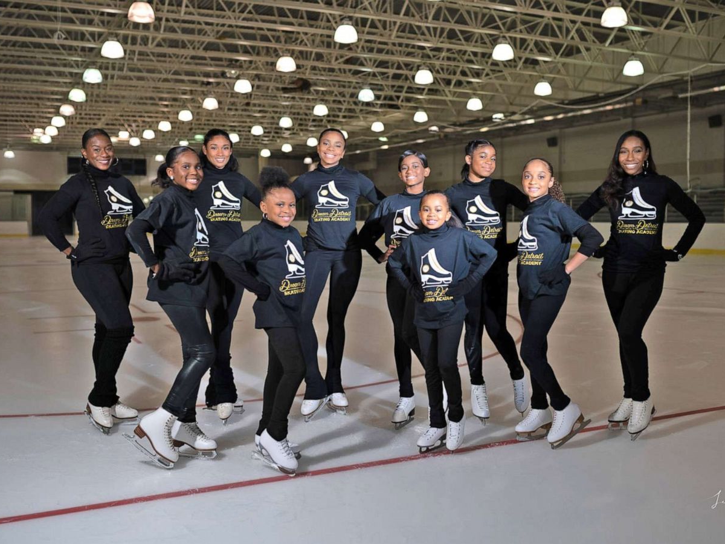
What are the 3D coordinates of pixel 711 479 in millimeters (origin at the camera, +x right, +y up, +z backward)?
(1512, -899, -3332)

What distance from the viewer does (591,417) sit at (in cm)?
437

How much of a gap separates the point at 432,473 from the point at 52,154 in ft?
125

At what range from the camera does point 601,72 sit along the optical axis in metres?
22.4

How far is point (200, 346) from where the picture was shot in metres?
3.64

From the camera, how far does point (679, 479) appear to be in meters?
3.33

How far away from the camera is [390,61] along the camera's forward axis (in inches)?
869

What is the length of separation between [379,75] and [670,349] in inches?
692

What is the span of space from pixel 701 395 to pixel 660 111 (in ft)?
57.5

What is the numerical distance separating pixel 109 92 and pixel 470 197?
2149cm

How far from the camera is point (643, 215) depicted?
154 inches

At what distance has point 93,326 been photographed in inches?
316

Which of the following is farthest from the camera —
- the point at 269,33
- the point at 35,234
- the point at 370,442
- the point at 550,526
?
the point at 35,234

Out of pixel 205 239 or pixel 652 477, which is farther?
pixel 205 239

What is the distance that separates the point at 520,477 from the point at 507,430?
2.64 feet

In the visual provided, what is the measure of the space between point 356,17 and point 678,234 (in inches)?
354

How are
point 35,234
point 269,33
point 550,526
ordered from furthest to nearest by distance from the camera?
point 35,234
point 269,33
point 550,526

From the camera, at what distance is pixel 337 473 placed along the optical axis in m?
3.43

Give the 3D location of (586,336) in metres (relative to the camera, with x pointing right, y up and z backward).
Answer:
(2.08, -0.60, -7.13)

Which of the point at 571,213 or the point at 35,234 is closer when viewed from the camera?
the point at 571,213

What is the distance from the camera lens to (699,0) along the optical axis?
15879mm

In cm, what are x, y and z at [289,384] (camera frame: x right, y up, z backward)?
(-33, -51, -347)

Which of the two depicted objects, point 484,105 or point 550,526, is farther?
point 484,105
